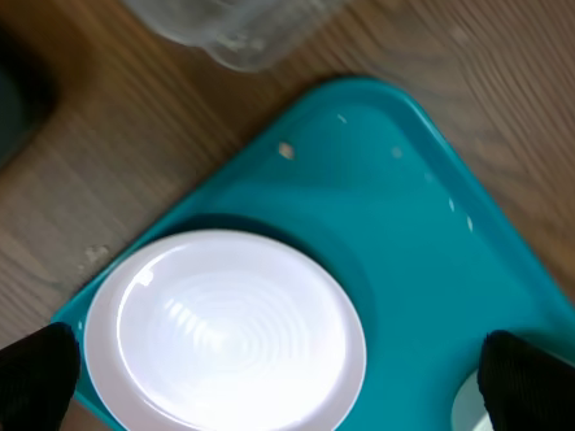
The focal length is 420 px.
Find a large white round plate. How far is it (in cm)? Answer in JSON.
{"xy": [225, 342], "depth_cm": 29.4}
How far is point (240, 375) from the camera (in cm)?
30.2
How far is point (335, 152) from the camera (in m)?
0.257
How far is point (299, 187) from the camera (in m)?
0.264
